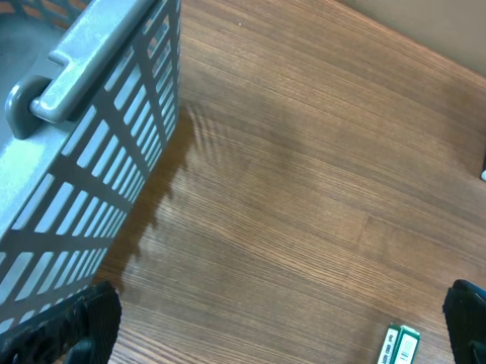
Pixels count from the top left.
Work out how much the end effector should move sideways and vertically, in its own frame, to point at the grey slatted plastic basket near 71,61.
Left 7.0 cm, up 6.1 cm
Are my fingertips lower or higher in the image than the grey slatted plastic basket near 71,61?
Lower
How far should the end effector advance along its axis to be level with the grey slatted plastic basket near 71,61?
4.4 cm
